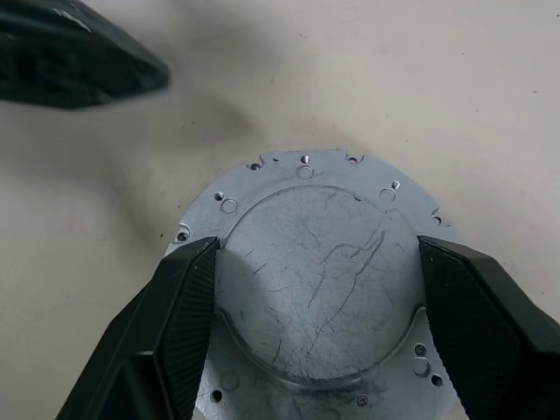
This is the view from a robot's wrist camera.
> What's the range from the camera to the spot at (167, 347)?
0.060 metres
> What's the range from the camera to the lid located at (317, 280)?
0.092 metres
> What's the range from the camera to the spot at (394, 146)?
0.158 metres
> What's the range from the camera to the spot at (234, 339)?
0.087 metres
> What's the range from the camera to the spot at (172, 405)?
0.062 metres
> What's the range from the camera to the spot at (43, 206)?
0.138 metres
